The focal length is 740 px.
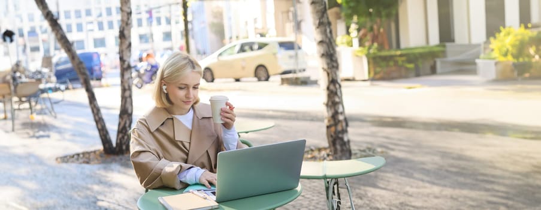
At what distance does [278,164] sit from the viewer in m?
3.05

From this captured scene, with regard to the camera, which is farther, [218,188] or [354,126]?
[354,126]

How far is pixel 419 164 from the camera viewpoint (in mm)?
7332

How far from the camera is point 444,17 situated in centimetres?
2425

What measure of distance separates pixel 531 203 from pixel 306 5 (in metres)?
36.4

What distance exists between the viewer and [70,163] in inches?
354

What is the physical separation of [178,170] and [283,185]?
1.57ft

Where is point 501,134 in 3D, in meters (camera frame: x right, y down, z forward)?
(2.75, 0.35, 8.88)

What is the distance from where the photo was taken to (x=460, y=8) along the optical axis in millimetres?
23609

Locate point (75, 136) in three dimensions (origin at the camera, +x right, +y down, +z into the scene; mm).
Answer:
(-3152, 509, 12031)

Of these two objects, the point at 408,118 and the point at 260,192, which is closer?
the point at 260,192

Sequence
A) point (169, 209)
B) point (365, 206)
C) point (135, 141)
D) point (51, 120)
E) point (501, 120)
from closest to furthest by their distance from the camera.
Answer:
point (169, 209), point (135, 141), point (365, 206), point (501, 120), point (51, 120)

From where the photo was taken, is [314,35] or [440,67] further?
[440,67]

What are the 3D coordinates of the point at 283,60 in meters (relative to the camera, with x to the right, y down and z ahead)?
(0.41, -1.44, 24.00)

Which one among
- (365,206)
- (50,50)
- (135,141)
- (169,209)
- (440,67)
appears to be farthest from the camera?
(50,50)

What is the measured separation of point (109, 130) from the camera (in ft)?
40.6

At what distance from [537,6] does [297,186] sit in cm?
1989

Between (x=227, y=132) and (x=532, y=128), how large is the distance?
268 inches

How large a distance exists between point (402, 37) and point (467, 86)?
29.9 ft

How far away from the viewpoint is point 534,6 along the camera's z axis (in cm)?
2139

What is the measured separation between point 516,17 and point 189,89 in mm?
20236

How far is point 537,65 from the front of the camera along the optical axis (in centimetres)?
1678

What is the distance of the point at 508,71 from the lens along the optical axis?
1714cm
